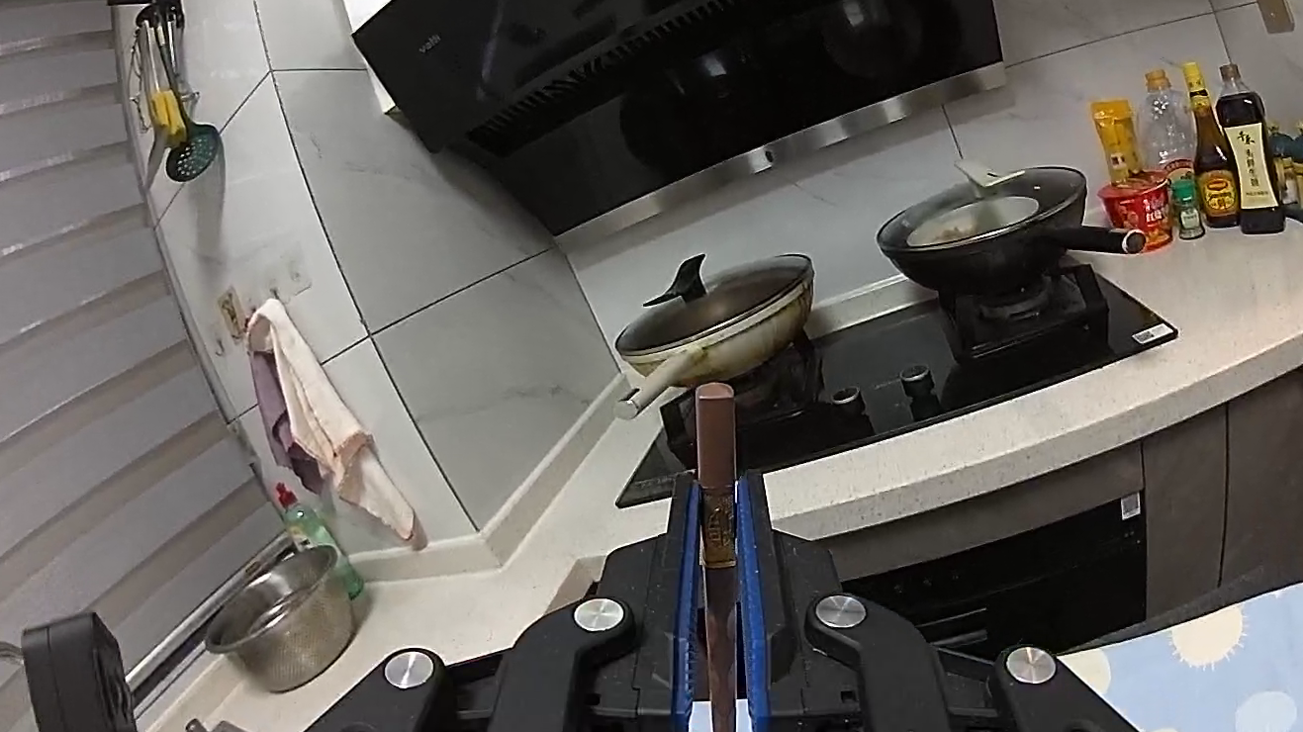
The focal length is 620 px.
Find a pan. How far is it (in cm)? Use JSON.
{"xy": [707, 327], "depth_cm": 80.3}
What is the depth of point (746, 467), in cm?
76.4
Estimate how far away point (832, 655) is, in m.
0.073
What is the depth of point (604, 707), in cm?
6.5
